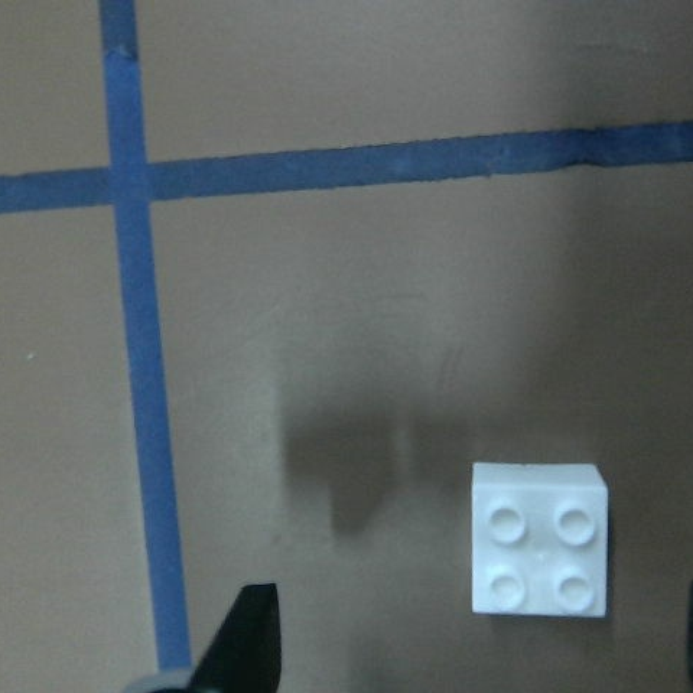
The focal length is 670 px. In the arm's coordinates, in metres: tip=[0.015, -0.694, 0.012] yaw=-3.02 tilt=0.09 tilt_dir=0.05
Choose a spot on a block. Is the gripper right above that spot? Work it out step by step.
Block: pixel (539, 513)
Going straight down, the gripper lands at: (487, 584)
Offset right in the picture ≈ 0.012 m
Offset up in the picture ≈ 0.019 m
Picture right, in the arm's axes = (cos(yaw), sin(yaw)) = (cos(-3.02), sin(-3.02)) = (-0.993, -0.121)
Picture up, in the arm's axes = (-sin(yaw), cos(yaw)) = (0.121, -0.993)
Move = offset right × picture right + offset up × picture up = 0.012 × (-0.993, -0.121) + 0.019 × (0.121, -0.993) = (-0.010, -0.020) m
Target = tip + move = (0.015, -0.694) + (-0.010, -0.020) = (0.005, -0.714) m
Distance to move = √((-0.010)² + (-0.020)²) = 0.022 m
Lined up (within 0.02 m)? 0.022 ≥ 0.02, so no
